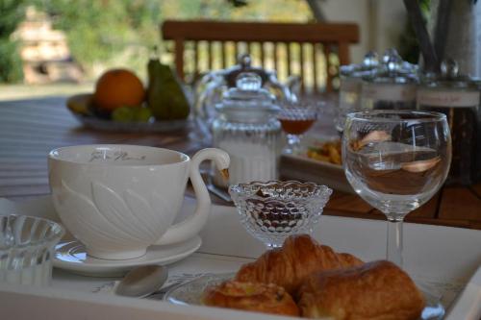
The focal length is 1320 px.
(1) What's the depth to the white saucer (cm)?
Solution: Depth: 106.9 cm.
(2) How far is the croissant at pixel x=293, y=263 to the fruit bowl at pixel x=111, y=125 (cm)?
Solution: Straight line: 107.1 cm.
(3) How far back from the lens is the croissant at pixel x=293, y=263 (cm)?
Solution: Somewhere near 98.5 cm.
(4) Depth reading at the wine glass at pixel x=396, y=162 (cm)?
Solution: Its depth is about 105.8 cm.
